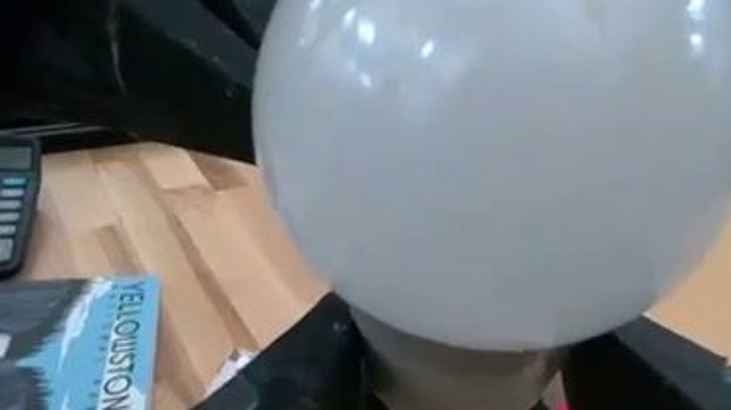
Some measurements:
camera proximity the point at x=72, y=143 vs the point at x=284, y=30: point at x=284, y=30
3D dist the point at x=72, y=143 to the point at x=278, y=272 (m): 0.265
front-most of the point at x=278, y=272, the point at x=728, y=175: point at x=728, y=175
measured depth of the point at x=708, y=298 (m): 0.543
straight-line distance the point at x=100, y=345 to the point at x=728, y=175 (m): 0.405
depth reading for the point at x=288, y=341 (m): 0.083
